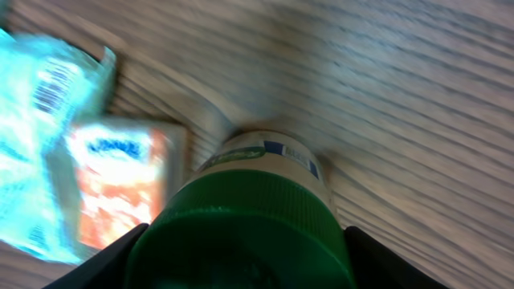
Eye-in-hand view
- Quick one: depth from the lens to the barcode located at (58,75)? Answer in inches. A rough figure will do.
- 5 in or so.
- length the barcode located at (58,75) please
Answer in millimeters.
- close to 26 mm
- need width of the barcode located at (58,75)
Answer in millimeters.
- Approximately 14 mm.
